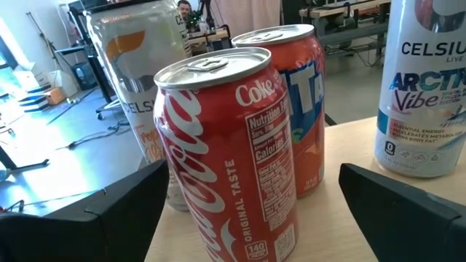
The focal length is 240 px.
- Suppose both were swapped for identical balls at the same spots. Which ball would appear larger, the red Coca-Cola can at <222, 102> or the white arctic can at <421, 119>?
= the red Coca-Cola can
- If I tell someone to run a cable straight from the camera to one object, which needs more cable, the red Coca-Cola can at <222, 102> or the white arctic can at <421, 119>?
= the white arctic can
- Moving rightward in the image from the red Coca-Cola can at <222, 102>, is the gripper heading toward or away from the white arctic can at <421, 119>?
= toward
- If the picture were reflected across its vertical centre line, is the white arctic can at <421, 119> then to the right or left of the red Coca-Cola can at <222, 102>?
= left
